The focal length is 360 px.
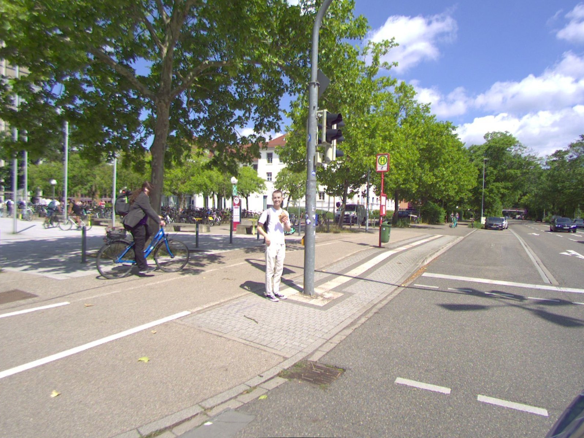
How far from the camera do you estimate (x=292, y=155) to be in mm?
20724

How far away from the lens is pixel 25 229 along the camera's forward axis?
21558mm

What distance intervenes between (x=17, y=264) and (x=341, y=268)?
7.43 meters

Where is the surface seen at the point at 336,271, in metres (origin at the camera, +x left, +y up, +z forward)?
(-1.07, -1.21, 8.63)

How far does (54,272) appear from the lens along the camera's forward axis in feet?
23.6

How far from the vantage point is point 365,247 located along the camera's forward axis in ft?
40.8

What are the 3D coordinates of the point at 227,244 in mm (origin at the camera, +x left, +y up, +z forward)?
(2199, -844, 12558)

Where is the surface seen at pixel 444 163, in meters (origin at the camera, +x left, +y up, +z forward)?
(-13.56, 4.71, 31.78)

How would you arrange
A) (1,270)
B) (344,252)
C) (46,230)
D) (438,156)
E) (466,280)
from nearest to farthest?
(1,270), (466,280), (344,252), (46,230), (438,156)

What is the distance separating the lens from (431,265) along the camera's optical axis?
1031 cm

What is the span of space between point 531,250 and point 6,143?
19166mm

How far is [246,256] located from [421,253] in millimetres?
5503

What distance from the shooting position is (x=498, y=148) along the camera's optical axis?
61.4 meters

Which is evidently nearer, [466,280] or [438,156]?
[466,280]

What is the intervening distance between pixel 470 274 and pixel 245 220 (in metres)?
29.0

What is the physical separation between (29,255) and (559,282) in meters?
13.6

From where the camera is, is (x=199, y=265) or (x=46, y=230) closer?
(x=199, y=265)

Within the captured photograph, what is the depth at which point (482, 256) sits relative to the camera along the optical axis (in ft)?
41.2

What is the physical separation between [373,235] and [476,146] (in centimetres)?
5659

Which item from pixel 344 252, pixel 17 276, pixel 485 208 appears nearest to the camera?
pixel 17 276

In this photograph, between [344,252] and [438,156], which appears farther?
[438,156]

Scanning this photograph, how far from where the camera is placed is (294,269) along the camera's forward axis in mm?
8586

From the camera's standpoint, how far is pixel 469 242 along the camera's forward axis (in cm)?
1843
